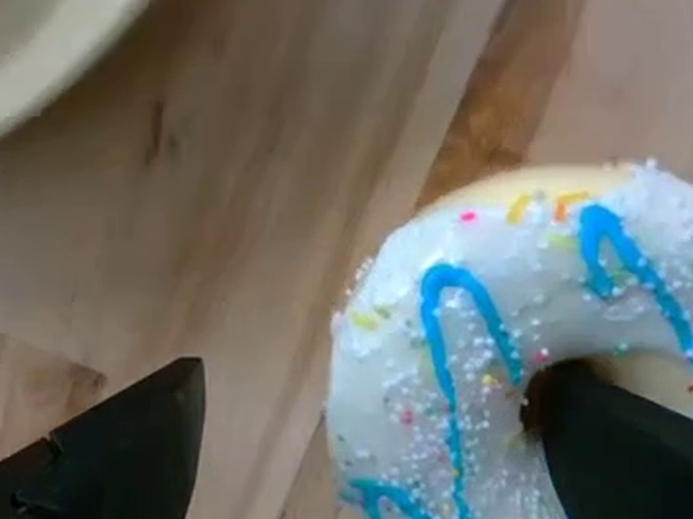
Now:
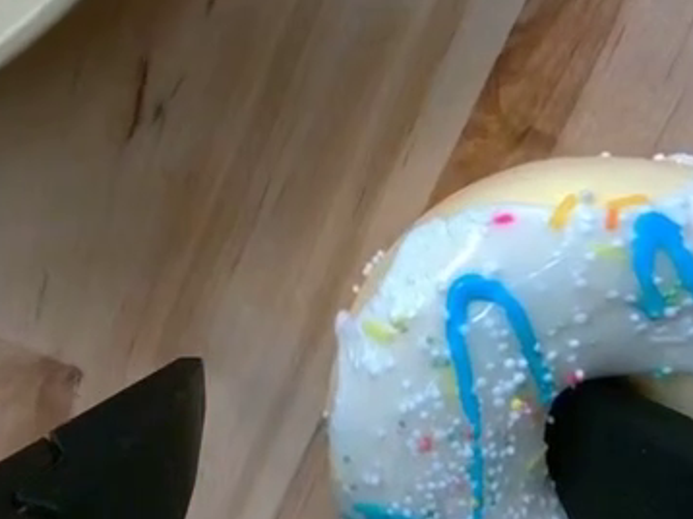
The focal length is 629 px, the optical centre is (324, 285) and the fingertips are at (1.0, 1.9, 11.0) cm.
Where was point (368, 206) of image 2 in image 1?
[358, 220]
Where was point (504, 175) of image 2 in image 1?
[474, 185]
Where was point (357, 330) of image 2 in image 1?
[346, 321]
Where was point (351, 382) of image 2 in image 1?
[342, 367]
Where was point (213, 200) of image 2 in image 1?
[221, 219]
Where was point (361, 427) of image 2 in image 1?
[352, 406]
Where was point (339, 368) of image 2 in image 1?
[333, 359]
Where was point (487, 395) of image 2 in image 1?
[459, 371]
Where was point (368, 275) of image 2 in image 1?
[359, 279]
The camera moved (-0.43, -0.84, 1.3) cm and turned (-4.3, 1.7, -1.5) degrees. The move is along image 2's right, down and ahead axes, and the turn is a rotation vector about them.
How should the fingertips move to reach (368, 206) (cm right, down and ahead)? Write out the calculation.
Same point in image 1: (358, 220)
Lens distortion: small
Without the rotation = (358, 220) rotated by (4.3, -1.7, 1.5) degrees = (342, 173)
Disparity in y = 173 − 206 = -33 px
Pixels from centre = 173 − 285 = -112 px
Depth = (focal length × move down − pixels from centre × move ahead) / disparity = (629 × (-0.84) − (-112) × 1.3) / (-33) = (-528.36 − (-145.6)) / (-33) = -382.76 / (-33) = 11.6 cm
Right of the camera = (x − centre x) × depth / focal length = (368 − 324) × 11.6 / 629 = 0.8 cm
Down from the camera = (y − centre y) × depth / focal length = (206 − 285) × 11.6 / 629 = -1.5 cm
Offset = (right, down, depth) − fingertips = (0.8, -1.5, 11.6) − (1.0, 1.9, 11.0) = (-0.2, -3.4, 0.6) cm
Would the fingertips close on that exact spot? no
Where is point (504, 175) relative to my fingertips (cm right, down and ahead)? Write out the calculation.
Same point in image 1: (474, 185)
Lens distortion: small
Without the rotation = (474, 185) rotated by (4.3, -1.7, 1.5) degrees = (460, 141)
Disparity in x = 460 − 504 = -44 px
Pixels from centre = 460 − 324 = 136 px
Depth = (focal length × move right − pixels from centre × move ahead) / disparity = (629 × (-0.43) − 136 × 1.3) / (-44) = (-270.47 − 176.8) / (-44) = -447.27 / (-44) = 10.2 cm
Right of the camera = (x − centre x) × depth / focal length = (504 − 324) × 10.2 / 629 = 2.9 cm
Down from the camera = (y − centre y) × depth / focal length = (175 − 285) × 10.2 / 629 = -1.8 cm
Offset = (right, down, depth) − fingertips = (2.9, -1.8, 10.2) − (1.0, 1.9, 11.0) = (1.9, -3.7, -0.8) cm
Would the fingertips close on that exact spot? no
